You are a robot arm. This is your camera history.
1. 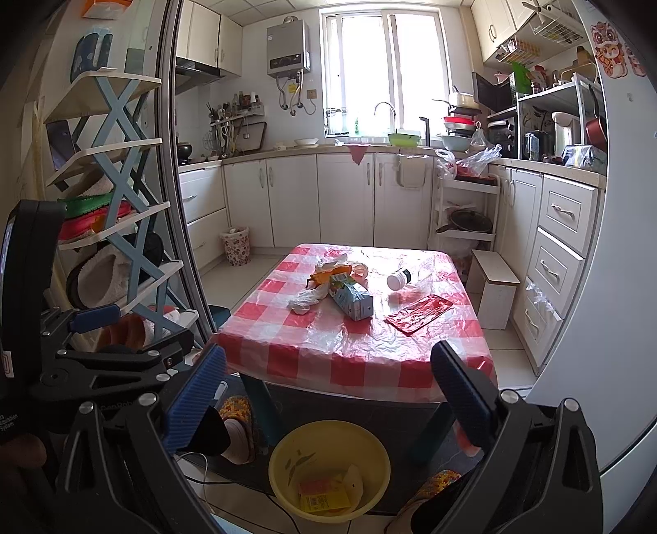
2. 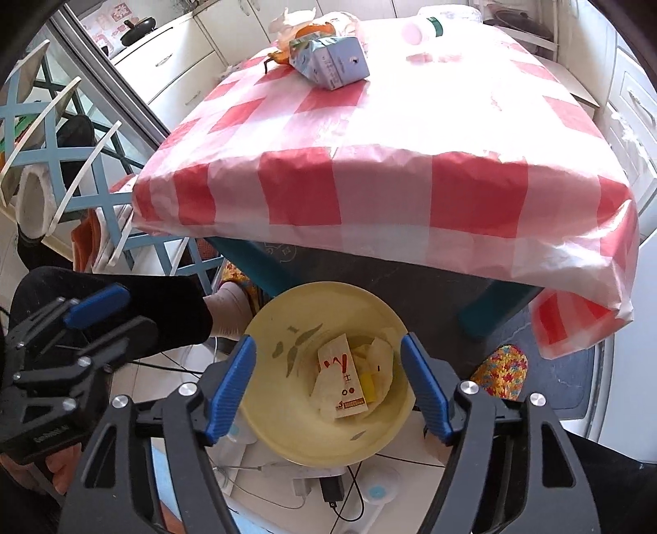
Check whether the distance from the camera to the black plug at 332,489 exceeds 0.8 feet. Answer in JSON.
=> {"estimate": true}
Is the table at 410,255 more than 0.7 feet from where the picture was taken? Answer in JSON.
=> {"estimate": false}
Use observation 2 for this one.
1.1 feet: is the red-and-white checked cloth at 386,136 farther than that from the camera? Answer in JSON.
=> {"estimate": false}
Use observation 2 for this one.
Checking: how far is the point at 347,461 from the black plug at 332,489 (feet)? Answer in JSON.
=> {"estimate_ft": 0.9}
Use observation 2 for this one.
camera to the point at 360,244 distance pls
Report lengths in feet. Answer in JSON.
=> {"estimate_ft": 0.5}
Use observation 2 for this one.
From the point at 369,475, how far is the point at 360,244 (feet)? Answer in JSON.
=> {"estimate_ft": 1.6}
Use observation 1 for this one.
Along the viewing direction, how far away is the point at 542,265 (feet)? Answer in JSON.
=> {"estimate_ft": 2.4}
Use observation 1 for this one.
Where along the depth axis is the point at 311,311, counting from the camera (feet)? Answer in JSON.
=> {"estimate_ft": 1.7}
